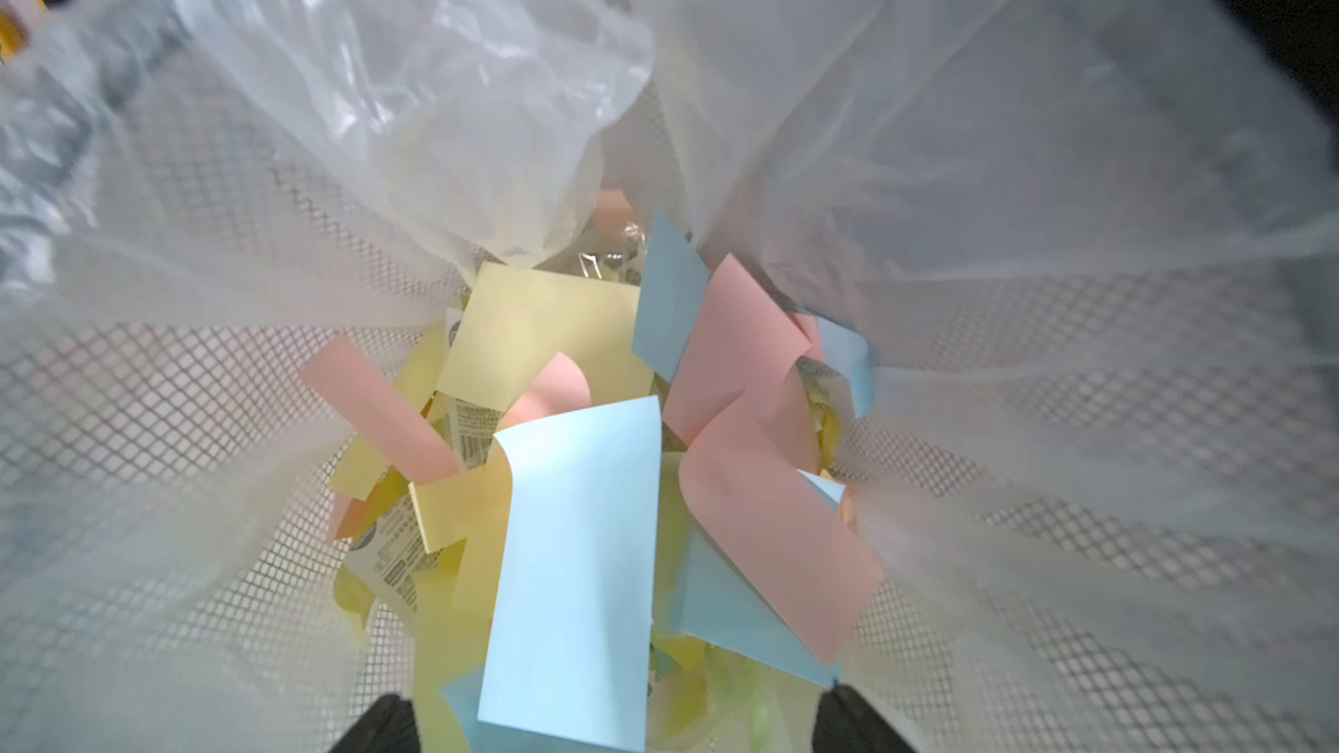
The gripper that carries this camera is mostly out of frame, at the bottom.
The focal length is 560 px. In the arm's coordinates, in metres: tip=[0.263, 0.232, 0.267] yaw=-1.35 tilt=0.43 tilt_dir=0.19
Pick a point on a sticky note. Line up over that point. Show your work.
Sticky note: at (570, 635)
Going straight down, the gripper lands at: (611, 625)
Offset right in the picture ≈ -0.010 m
Offset up in the picture ≈ -0.005 m
Picture right, in the arm's axes = (cos(yaw), sin(yaw)) = (cos(-1.35), sin(-1.35)) = (0.219, -0.976)
Picture up, in the arm's axes = (-sin(yaw), cos(yaw)) = (0.976, 0.219)
Move = offset right × picture right + offset up × picture up = -0.010 × (0.219, -0.976) + (-0.005) × (0.976, 0.219) = (-0.007, 0.009) m
Goal = tip + move = (0.263, 0.232) + (-0.007, 0.009) = (0.256, 0.241) m
Distance to move = √((-0.007)² + 0.009²) = 0.011 m
Lined up already (within 0.02 m)? 0.011 < 0.02, so yes
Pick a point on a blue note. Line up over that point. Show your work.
Blue note: at (676, 271)
Going straight down, the gripper lands at: (611, 625)
Offset right in the picture ≈ 0.022 m
Offset up in the picture ≈ 0.090 m
Picture right, in the arm's axes = (cos(yaw), sin(yaw)) = (cos(-1.35), sin(-1.35)) = (0.219, -0.976)
Picture up, in the arm's axes = (-sin(yaw), cos(yaw)) = (0.976, 0.219)
Move = offset right × picture right + offset up × picture up = 0.022 × (0.219, -0.976) + 0.090 × (0.976, 0.219) = (0.093, -0.002) m
Goal = tip + move = (0.263, 0.232) + (0.093, -0.002) = (0.356, 0.230) m
Distance to move = √(0.093² + (-0.002)²) = 0.093 m
Lined up already (within 0.02 m)? 0.093 ≥ 0.02, so no
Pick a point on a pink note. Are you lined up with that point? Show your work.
Pink note: at (759, 510)
Going straight down, the gripper lands at: (611, 625)
Offset right in the picture ≈ 0.051 m
Offset up in the picture ≈ 0.014 m
Picture right, in the arm's axes = (cos(yaw), sin(yaw)) = (cos(-1.35), sin(-1.35)) = (0.219, -0.976)
Picture up, in the arm's axes = (-sin(yaw), cos(yaw)) = (0.976, 0.219)
Move = offset right × picture right + offset up × picture up = 0.051 × (0.219, -0.976) + 0.014 × (0.976, 0.219) = (0.025, -0.047) m
Goal = tip + move = (0.263, 0.232) + (0.025, -0.047) = (0.288, 0.185) m
Distance to move = √(0.025² + (-0.047)²) = 0.053 m
Lined up (within 0.02 m)? 0.053 ≥ 0.02, so no
